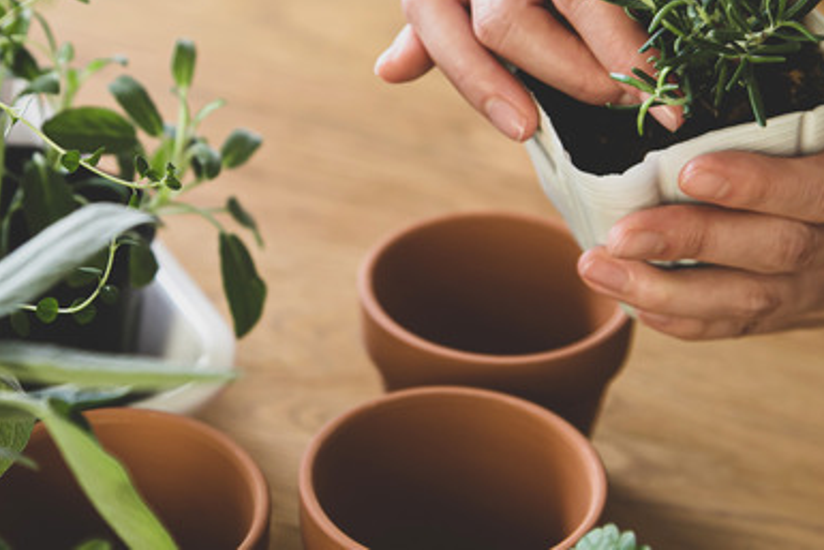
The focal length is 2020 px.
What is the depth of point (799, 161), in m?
0.596
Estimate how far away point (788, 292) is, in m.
0.639
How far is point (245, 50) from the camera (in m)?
0.868
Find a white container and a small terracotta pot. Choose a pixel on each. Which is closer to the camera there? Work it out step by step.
White container: at (666, 163), depth ~ 57.9 cm
Small terracotta pot: at (493, 313), depth ~ 67.3 cm
Compare the depths: 57.9 < 67.3
Closer to the camera: white container
